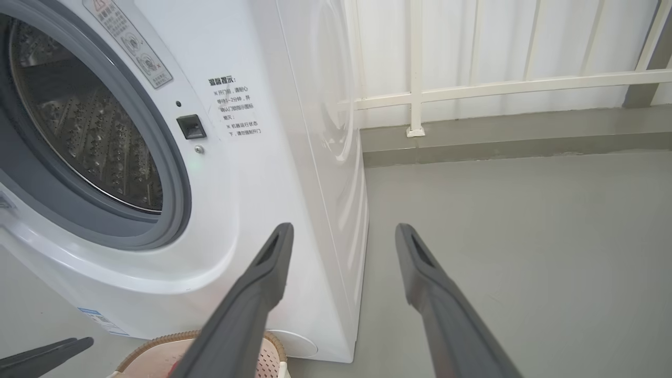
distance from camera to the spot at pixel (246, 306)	63 mm.
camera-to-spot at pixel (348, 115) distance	481 mm.
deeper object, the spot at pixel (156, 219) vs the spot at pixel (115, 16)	The spot at pixel (156, 219).
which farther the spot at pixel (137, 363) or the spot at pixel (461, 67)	The spot at pixel (461, 67).
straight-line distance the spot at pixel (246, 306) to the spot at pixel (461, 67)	1131 mm.
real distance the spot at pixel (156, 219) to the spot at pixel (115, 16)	311 mm.
